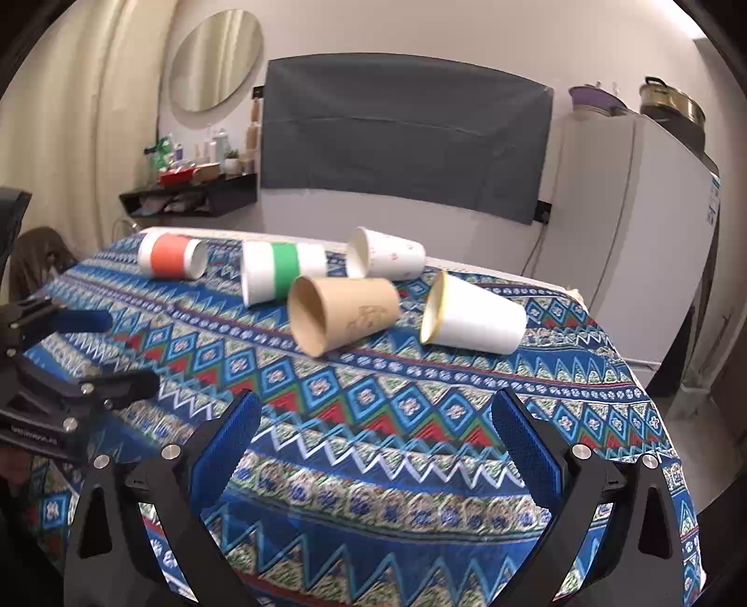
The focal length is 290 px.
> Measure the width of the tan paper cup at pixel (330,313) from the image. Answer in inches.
2.2 inches, roughly.
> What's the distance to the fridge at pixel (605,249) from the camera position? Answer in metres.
Around 0.590 metres.
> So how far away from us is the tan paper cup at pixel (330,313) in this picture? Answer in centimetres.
I'd say 21.5 centimetres.
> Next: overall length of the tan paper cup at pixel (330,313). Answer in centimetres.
Looks like 10.3 centimetres.
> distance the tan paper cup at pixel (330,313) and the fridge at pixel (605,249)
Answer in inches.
Straight line: 31.4 inches.
